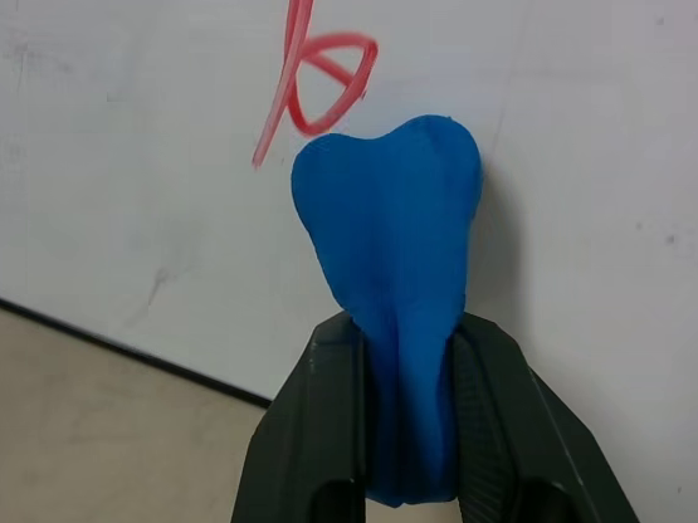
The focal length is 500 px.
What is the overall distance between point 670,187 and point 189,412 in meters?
0.135

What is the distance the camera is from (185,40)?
11.2cm

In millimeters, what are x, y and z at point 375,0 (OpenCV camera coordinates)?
(5, -52, 99)

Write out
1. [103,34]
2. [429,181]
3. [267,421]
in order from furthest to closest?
[103,34] > [429,181] > [267,421]

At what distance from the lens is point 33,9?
118 millimetres

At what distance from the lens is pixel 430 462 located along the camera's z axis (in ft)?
0.259

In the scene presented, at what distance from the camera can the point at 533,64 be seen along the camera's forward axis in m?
0.095

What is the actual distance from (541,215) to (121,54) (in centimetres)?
10.3

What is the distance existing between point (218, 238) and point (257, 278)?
0.048 ft

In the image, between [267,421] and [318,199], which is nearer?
[267,421]

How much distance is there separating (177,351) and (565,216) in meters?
0.114

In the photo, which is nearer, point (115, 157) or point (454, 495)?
point (454, 495)

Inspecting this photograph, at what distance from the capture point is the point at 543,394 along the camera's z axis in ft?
0.224

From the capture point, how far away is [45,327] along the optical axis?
15.8 cm

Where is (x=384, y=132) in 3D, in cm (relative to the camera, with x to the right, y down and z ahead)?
(0.8, -2.8, 11.0)

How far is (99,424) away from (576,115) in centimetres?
14.8

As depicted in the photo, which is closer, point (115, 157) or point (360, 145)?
point (360, 145)

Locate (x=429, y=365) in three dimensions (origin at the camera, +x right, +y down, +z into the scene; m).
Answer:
(0.013, 0.017, 0.081)

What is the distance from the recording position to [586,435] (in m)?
0.065

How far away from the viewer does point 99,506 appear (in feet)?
0.434

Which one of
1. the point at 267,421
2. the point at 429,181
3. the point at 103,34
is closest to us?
the point at 267,421

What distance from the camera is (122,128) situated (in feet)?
0.411

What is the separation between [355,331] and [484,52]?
0.196 ft
